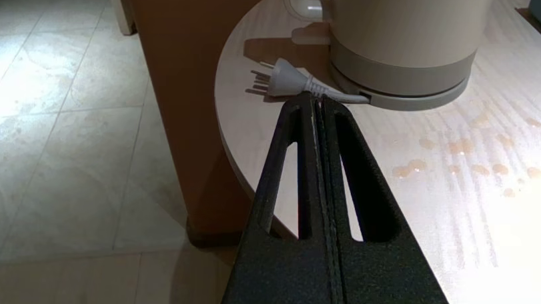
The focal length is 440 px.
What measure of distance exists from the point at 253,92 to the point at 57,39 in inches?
73.71

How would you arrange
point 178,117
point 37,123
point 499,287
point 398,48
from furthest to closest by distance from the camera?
1. point 37,123
2. point 178,117
3. point 398,48
4. point 499,287

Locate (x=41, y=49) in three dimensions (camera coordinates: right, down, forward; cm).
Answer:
(-102.3, -46.2, 194.0)

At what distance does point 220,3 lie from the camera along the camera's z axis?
737mm

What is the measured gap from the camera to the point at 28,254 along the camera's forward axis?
1.243m

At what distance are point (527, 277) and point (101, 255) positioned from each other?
1146 mm

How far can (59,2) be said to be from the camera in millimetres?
2246

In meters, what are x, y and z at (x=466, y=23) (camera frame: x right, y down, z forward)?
(0.166, -0.109, 0.362)

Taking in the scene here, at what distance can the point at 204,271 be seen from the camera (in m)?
1.190

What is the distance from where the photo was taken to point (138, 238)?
4.133 feet

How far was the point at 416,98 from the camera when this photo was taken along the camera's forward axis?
414 mm

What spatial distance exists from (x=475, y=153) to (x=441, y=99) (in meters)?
0.066

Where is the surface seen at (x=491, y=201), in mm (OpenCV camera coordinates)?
(176, 39, 347)

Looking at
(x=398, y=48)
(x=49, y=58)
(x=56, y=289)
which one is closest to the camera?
(x=398, y=48)

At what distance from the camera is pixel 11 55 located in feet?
6.249

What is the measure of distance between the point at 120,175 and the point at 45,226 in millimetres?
256

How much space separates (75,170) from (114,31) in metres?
0.861

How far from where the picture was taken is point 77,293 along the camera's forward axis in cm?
115.8

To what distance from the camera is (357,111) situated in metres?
0.429

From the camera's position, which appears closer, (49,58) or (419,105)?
(419,105)

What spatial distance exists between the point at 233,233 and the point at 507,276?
975 millimetres

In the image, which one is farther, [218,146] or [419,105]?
[218,146]

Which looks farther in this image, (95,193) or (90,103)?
(90,103)
